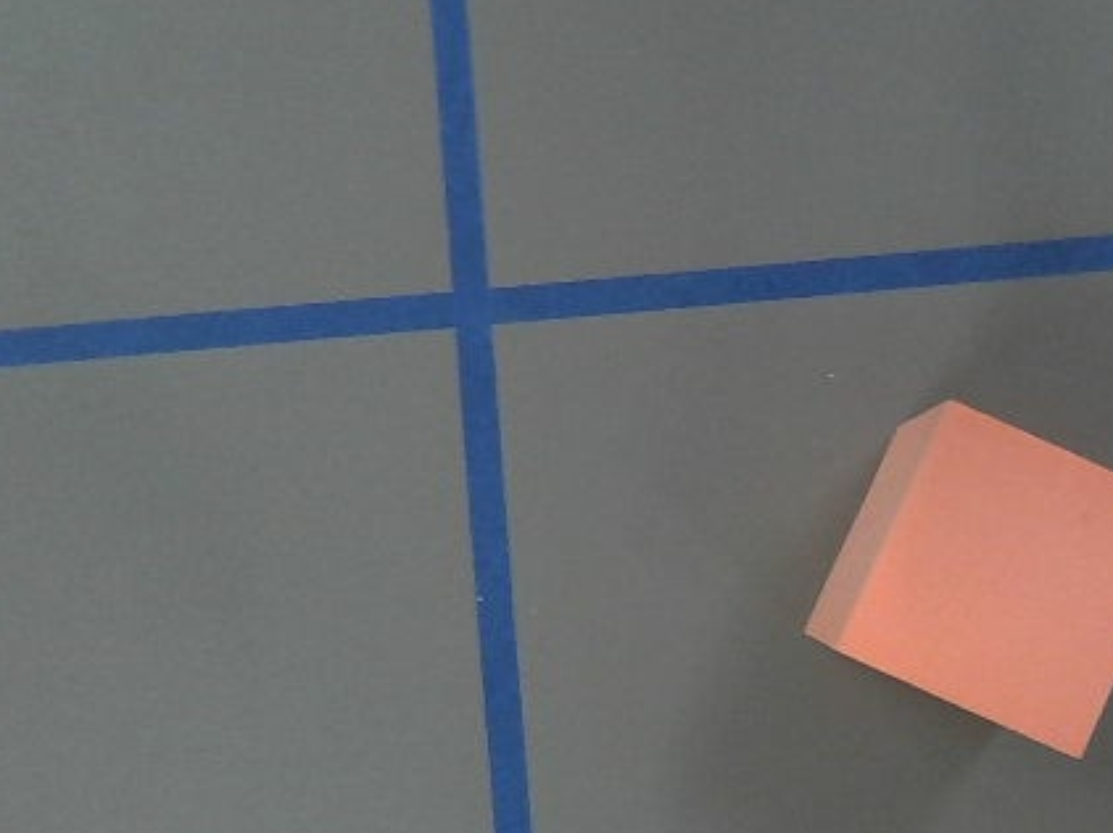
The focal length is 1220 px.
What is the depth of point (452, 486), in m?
0.33
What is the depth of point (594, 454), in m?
0.33
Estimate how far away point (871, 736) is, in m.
0.33
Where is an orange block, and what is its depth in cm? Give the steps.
Position in the image: (1003, 578)
Opposite edges: (941, 697), (1054, 444)
Span in pixels = sqrt((1054 - 941)^2 + (697 - 444)^2) = 277 px
Actual span: about 6.2 cm
Depth = focal length * actual span / span in pixels = 1220 * 6.2 / 277 = 27.3 cm
